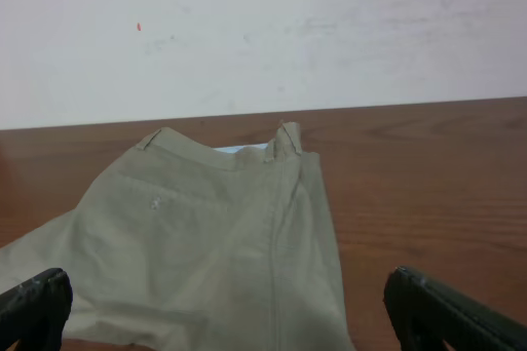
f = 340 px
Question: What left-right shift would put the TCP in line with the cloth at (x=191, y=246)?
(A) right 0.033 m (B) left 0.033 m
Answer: (B)

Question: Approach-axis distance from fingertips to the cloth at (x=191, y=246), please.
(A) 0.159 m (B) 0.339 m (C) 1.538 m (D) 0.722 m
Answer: (A)

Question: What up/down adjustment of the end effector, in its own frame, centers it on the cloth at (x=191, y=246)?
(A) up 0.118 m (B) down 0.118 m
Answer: (B)

